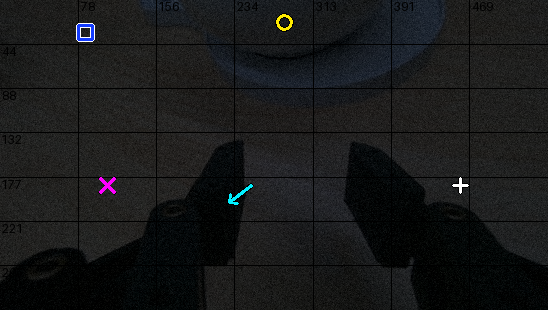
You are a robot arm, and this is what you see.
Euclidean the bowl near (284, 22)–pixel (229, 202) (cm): 9
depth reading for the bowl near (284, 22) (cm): 13
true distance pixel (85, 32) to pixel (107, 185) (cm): 20
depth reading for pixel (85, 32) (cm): 27
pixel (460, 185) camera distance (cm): 13
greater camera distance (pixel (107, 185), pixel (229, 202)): pixel (107, 185)
